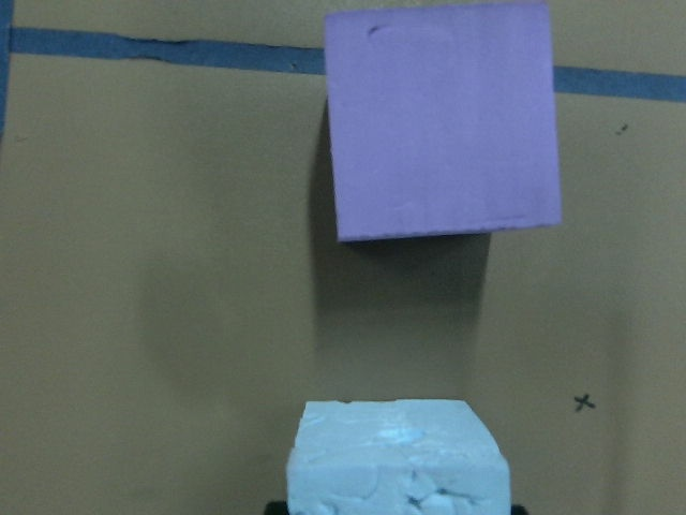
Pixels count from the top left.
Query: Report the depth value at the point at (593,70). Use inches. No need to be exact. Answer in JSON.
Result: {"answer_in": 8}
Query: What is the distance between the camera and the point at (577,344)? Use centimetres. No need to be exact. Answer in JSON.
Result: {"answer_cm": 19}
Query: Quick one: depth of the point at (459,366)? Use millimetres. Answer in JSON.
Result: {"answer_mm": 192}
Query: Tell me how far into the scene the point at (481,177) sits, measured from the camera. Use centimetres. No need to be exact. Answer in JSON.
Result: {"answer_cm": 13}
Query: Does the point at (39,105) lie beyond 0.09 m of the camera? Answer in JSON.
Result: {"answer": true}
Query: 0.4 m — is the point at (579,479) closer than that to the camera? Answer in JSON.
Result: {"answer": true}
